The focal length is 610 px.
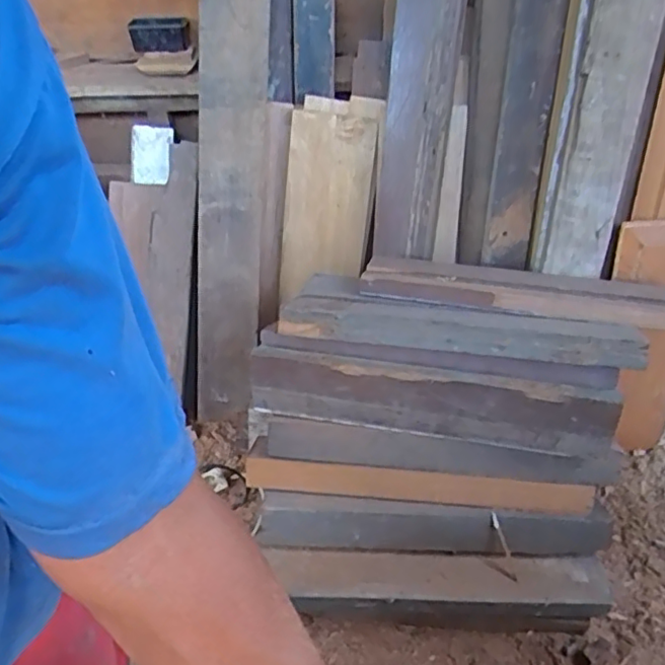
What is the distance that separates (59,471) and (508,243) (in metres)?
1.203

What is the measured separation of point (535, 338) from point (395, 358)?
25.2 centimetres

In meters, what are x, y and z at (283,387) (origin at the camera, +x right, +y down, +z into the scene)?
(-0.093, 0.105, 1.157)

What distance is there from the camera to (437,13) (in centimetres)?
109.5

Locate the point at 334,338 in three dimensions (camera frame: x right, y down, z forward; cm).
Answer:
(0.3, 1.0, 114.2)

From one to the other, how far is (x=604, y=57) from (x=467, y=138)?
31.9cm

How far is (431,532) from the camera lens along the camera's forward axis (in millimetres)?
1185

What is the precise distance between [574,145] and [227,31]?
699 mm

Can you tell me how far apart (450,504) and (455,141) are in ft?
2.422

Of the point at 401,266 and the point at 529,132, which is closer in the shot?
the point at 529,132

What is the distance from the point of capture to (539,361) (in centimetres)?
108.9

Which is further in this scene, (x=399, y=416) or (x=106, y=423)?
(x=399, y=416)

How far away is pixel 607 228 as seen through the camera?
1.195m

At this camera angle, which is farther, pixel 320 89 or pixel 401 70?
pixel 320 89

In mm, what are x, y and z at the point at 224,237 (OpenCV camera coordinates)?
(-244, -214, 1374)

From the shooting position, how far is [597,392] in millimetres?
1075

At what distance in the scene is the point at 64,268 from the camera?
0.770ft

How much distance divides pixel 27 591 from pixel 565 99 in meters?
1.073

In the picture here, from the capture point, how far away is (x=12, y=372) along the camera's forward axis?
0.235 metres

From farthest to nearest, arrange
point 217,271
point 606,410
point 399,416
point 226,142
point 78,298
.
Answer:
point 217,271, point 226,142, point 399,416, point 606,410, point 78,298

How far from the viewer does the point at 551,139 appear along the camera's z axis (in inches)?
45.51

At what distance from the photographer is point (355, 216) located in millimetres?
1391

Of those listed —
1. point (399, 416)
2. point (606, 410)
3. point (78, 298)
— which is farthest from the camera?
point (399, 416)
